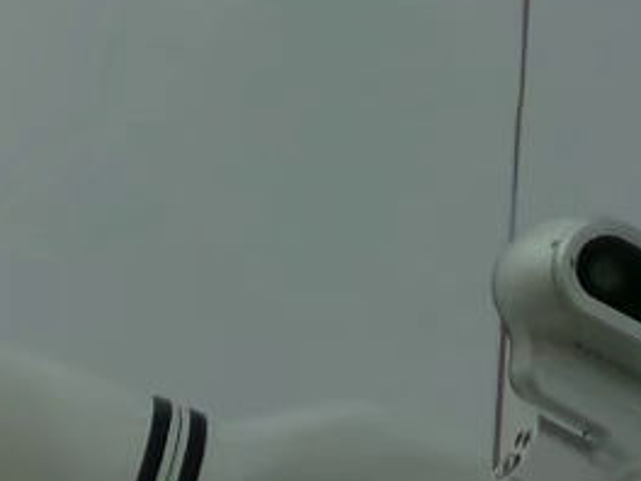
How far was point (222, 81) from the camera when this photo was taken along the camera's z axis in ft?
2.421

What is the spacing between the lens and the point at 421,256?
72.3 centimetres

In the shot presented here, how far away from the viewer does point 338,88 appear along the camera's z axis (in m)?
0.736

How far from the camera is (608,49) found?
28.99 inches

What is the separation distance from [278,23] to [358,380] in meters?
0.184

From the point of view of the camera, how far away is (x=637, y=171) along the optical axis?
0.726 m

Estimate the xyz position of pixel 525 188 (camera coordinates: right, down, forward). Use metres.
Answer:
(0.101, -0.026, 0.725)

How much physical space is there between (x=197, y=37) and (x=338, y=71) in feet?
0.241

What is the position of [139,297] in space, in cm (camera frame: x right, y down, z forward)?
(-9.0, 2.8, 72.7)

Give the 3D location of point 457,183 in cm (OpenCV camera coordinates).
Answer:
(6.8, -2.8, 72.7)

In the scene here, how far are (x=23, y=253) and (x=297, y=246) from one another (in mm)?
137

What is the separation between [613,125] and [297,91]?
15.7 centimetres

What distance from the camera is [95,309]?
72.7cm

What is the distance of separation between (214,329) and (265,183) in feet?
0.252

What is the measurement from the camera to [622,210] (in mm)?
724

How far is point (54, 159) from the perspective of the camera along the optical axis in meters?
0.735

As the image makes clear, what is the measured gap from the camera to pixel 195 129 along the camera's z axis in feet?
2.412

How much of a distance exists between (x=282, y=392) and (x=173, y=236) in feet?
0.310
